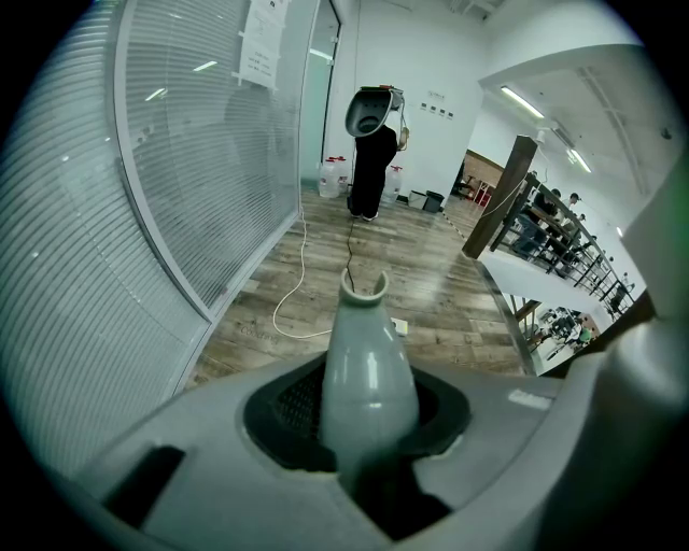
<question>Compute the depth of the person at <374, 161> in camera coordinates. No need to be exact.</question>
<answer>~4 feet</answer>
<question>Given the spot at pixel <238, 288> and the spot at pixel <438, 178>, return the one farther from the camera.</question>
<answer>the spot at pixel <438, 178></answer>
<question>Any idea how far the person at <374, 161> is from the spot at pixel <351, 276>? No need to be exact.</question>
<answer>~3 feet</answer>
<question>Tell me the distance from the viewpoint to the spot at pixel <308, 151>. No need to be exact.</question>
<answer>~7 feet</answer>
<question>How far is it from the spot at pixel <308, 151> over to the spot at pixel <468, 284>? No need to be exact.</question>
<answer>~9 feet</answer>
